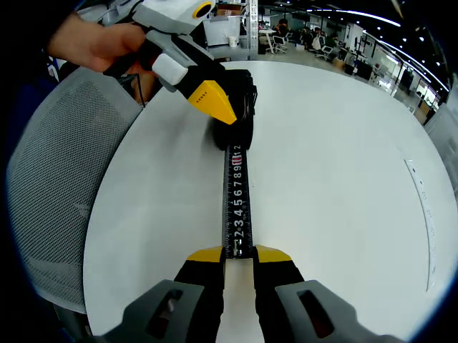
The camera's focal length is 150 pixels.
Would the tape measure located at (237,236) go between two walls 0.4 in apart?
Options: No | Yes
No
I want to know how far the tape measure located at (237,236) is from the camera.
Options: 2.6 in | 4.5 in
4.5 in
